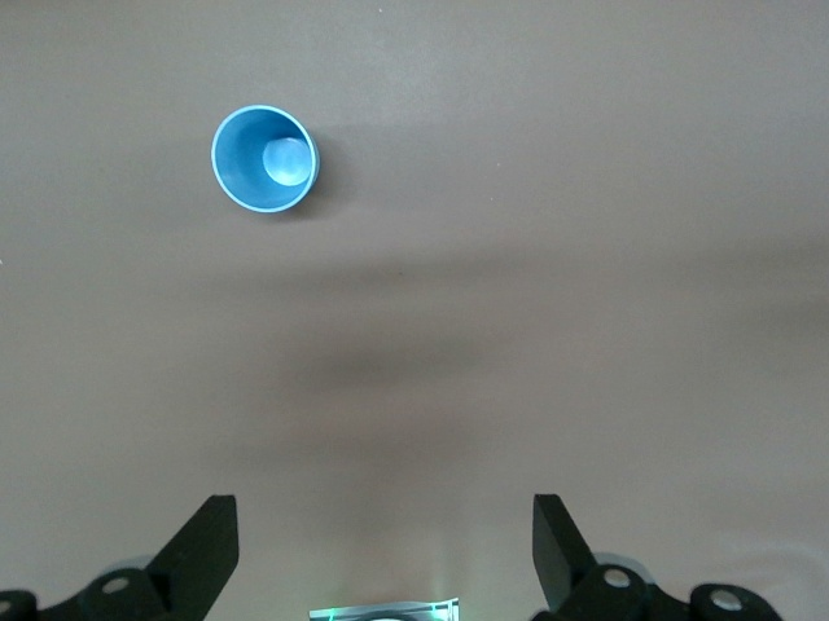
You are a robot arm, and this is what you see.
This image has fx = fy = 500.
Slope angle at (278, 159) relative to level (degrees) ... 4
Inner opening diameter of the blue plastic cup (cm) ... 8
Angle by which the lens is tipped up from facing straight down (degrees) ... 18
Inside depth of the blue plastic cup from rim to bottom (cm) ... 8
